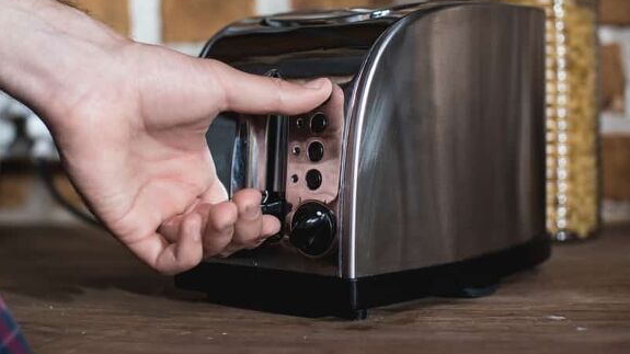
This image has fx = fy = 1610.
I'd like the distance from the camera to the toaster @ [387, 157].

102.1 cm

depth of pixel [297, 96]

101.5 cm

For this image, is the camera closer to the glass jar @ [571, 47] or not, when compared with pixel [320, 49]?

no

Along the viewing direction, how far away is pixel [297, 31]?

106.7 cm

what is distance of pixel [311, 136] to the camera

103.1 cm

